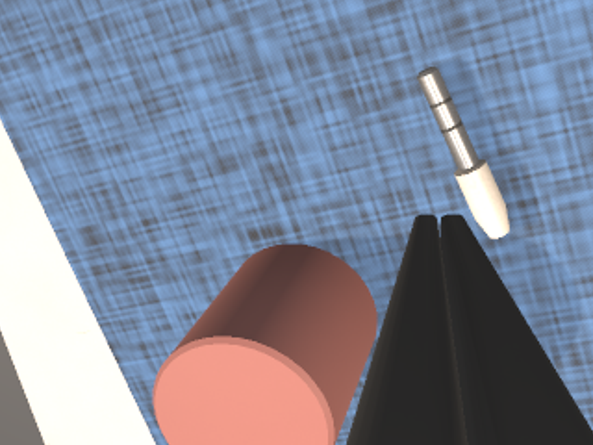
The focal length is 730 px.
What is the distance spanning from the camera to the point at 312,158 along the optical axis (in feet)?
0.710

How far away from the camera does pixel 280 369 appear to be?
185 mm

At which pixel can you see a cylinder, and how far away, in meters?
[269,371], 0.186 meters

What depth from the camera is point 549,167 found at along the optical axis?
194 mm

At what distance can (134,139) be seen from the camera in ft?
0.765

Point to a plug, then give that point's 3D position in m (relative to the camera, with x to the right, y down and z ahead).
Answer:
(466,158), at (0.047, -0.017, 0.193)

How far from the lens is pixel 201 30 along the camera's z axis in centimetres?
21.0
